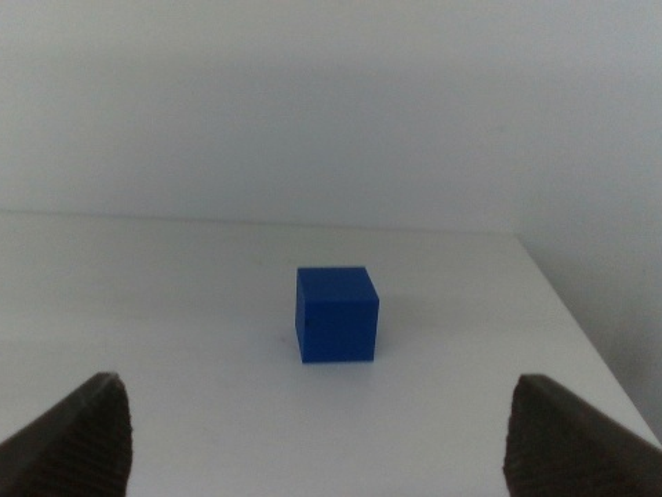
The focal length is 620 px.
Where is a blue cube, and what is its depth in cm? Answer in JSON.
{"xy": [337, 297], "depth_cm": 41.6}
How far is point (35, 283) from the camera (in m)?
0.535
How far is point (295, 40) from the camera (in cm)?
59.1
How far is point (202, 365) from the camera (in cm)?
43.1
